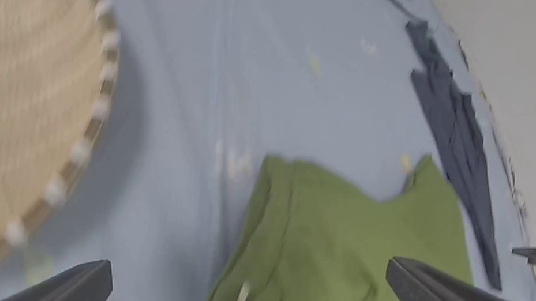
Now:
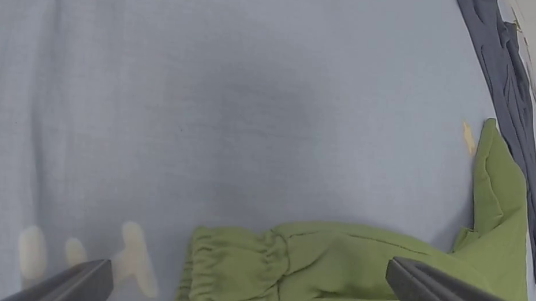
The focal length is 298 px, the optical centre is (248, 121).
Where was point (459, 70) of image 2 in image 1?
[403, 123]
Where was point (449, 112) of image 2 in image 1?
[389, 144]
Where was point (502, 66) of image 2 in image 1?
[449, 123]
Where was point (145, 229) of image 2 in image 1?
[249, 153]
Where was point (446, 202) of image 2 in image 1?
[383, 188]
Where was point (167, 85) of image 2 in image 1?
[255, 111]
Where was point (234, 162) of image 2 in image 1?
[277, 140]
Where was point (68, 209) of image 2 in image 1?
[228, 142]
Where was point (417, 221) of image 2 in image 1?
[361, 189]
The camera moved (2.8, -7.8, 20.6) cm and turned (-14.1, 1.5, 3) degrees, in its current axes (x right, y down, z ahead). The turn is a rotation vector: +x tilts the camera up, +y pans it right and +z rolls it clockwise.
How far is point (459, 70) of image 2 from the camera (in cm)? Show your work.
In image 1: (403, 123)
Lens distortion: too large to triangulate
Depth ≈ 29.2 cm
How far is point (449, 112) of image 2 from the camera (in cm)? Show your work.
In image 1: (389, 144)
Lens distortion: too large to triangulate
Depth ≈ 24.5 cm
